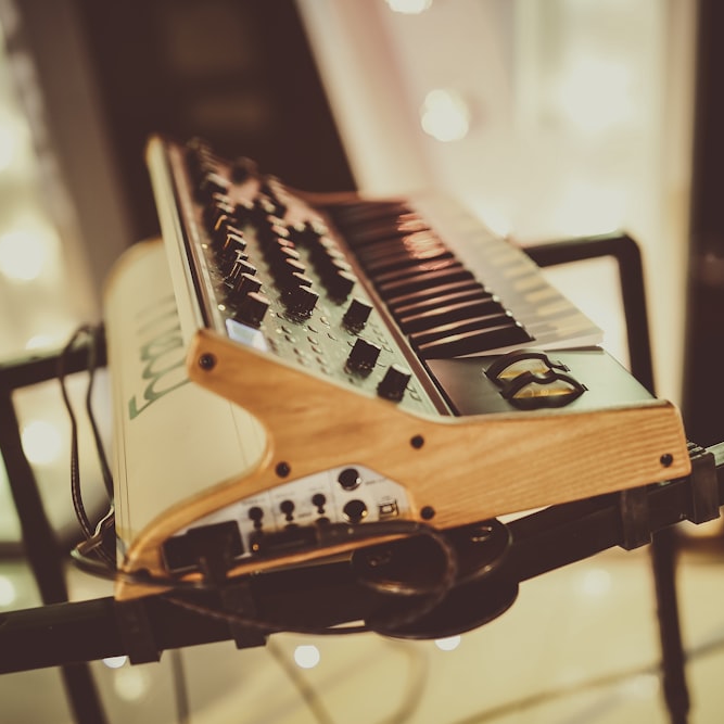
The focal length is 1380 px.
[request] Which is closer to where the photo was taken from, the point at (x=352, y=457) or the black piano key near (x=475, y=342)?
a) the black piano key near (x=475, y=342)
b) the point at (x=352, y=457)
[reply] b)
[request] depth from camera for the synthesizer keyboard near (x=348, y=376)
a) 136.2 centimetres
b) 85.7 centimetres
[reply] b)
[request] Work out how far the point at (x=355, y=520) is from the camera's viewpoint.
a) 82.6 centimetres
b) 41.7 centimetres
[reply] a)
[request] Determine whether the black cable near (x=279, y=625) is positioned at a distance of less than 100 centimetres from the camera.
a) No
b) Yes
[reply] b)
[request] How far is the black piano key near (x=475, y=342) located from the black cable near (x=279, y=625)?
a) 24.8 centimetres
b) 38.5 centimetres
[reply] a)
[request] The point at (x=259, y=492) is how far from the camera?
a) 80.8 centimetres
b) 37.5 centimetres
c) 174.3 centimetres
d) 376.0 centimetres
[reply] a)
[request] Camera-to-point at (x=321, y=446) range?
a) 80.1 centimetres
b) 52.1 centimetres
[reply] a)
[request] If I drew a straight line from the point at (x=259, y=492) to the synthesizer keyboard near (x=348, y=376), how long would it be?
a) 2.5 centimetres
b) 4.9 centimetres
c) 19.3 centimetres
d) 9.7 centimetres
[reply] d)
